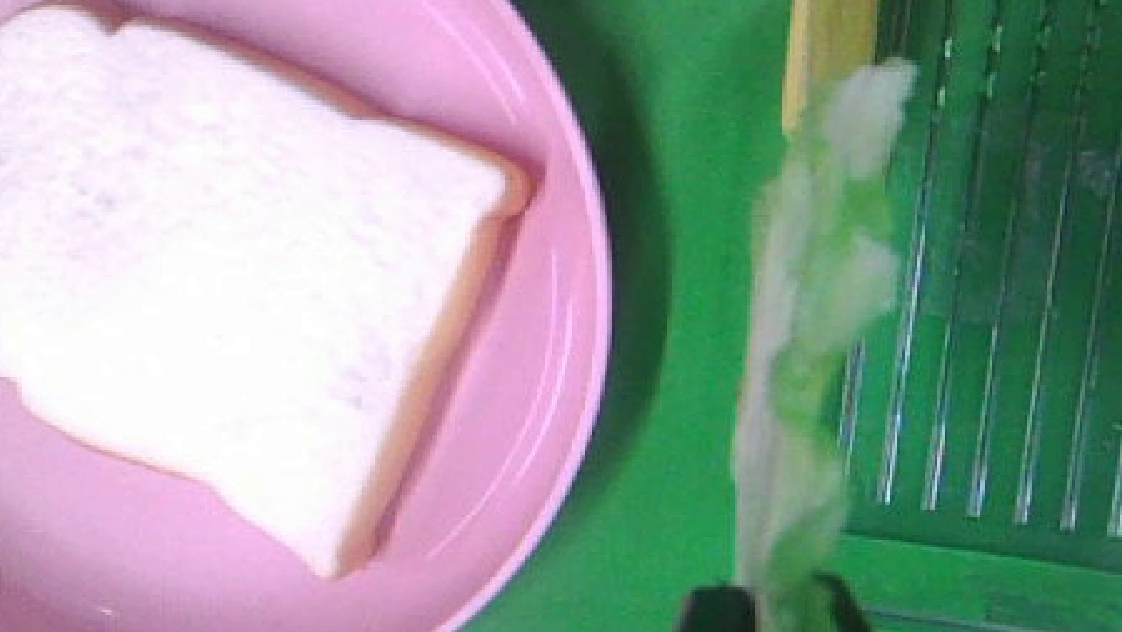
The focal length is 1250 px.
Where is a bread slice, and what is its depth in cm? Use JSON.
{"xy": [218, 271], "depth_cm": 28.9}
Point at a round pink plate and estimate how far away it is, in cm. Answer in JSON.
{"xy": [101, 575], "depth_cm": 32.0}
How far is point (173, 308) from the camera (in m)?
0.29
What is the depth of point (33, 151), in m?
0.29
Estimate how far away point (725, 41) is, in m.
0.30
